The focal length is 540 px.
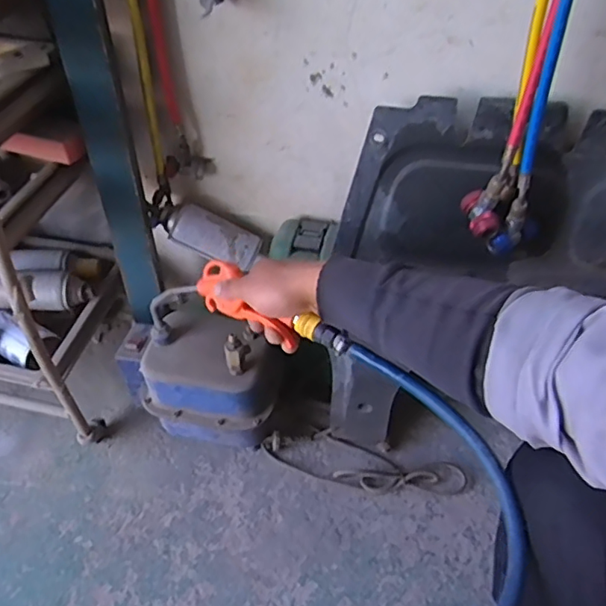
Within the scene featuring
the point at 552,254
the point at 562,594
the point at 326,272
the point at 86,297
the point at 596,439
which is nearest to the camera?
the point at 596,439

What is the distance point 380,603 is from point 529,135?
59.5 centimetres

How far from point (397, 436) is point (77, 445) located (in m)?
0.505

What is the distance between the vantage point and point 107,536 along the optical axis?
769 mm

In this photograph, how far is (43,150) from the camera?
67.4 centimetres

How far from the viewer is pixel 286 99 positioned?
2.229 ft

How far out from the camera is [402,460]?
33.55 inches

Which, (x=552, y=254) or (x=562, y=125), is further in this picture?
(x=552, y=254)

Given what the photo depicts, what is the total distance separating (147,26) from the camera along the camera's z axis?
63.4cm

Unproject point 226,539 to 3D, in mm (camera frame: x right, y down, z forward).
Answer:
(-108, 333, 766)

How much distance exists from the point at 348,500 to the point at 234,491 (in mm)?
169

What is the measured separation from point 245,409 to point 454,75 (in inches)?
19.38

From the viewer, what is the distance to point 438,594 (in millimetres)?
712

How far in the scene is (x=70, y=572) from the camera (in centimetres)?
74.0

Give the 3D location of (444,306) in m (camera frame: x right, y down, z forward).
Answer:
(0.111, 0.003, 0.428)

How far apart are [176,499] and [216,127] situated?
0.537 metres

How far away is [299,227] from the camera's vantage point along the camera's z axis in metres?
0.771

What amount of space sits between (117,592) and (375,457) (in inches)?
16.02

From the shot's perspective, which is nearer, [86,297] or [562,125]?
[562,125]

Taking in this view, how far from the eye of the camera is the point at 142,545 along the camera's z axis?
0.760 m

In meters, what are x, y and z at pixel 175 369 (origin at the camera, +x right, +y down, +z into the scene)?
(-0.176, 0.091, 0.749)

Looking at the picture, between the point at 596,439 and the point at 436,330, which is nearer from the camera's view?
the point at 596,439

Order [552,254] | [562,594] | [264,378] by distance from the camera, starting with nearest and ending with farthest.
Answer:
[562,594]
[552,254]
[264,378]
